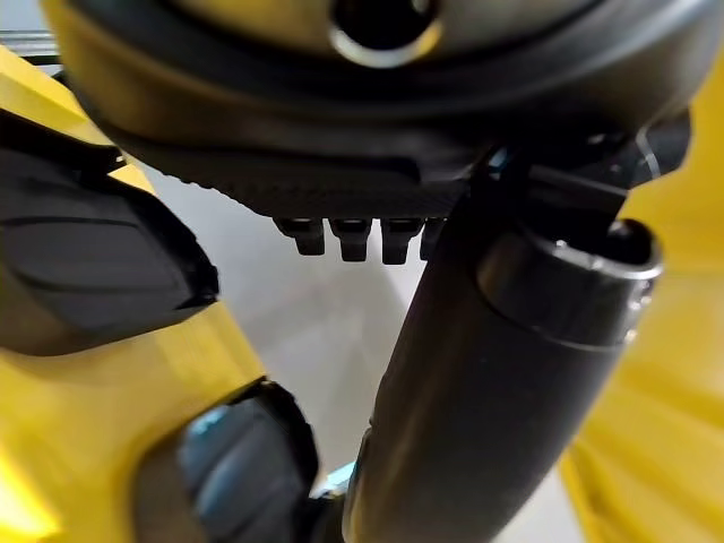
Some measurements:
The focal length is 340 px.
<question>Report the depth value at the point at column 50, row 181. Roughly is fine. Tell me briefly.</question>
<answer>I'd estimate 4 inches.</answer>
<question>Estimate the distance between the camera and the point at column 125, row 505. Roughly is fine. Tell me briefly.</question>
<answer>3 inches.</answer>
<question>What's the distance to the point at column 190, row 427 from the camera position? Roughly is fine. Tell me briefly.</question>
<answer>Close to 3 inches.</answer>
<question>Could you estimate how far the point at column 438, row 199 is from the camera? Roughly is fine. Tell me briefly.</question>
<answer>The depth is 3 inches.</answer>
